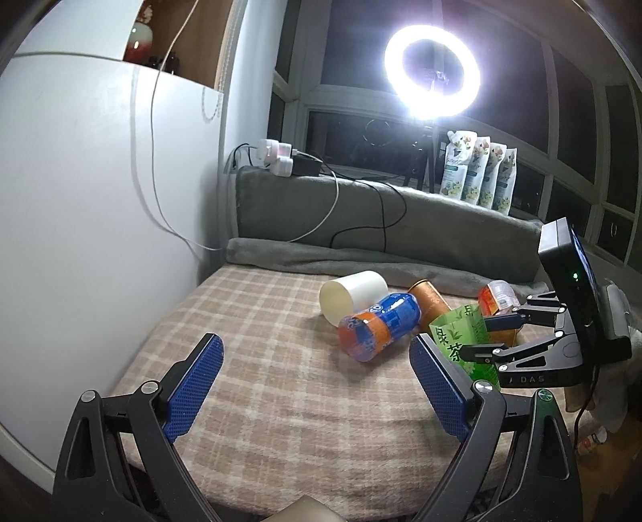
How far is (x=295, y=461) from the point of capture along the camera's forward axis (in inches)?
6.71

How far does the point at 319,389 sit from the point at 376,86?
4.236ft

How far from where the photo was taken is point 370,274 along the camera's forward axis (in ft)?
1.277

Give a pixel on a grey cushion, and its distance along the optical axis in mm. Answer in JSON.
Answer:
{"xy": [361, 213], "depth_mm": 503}

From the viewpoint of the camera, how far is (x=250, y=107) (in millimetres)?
566

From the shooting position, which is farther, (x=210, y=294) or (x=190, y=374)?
(x=210, y=294)

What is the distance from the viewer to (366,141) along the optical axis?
113.9cm

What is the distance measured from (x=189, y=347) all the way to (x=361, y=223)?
401 millimetres

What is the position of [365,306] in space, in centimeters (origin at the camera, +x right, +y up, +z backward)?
(6.9, -5.5, -34.2)

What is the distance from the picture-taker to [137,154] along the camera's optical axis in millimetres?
258

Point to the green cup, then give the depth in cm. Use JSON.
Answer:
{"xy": [462, 337], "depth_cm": 21.4}

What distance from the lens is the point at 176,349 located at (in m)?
0.273

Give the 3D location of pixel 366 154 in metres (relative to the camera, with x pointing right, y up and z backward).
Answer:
(0.257, 0.583, -1.172)

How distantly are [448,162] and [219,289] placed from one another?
70.2 centimetres

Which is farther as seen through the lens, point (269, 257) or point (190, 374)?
point (269, 257)

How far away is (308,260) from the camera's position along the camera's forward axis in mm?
512

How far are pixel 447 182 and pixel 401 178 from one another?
22.54 inches

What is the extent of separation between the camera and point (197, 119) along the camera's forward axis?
0.374 meters

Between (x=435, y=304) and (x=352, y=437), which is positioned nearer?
(x=352, y=437)
